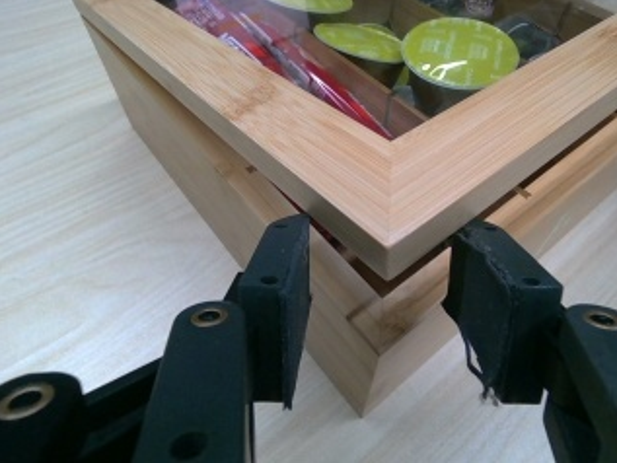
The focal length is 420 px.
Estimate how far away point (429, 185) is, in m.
0.09
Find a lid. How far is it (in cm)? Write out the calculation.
Position in the image: (460, 51)
Opposite edges: (403, 53), (518, 53)
Span in the image = 518 − 403 = 115 px
Actual span ≈ 5.2 cm
Depth = focal length × actual span ÷ span in the image = 420 × 5.2 ÷ 115 = 19.0 cm
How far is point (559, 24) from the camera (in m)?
0.24
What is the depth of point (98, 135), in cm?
26.8
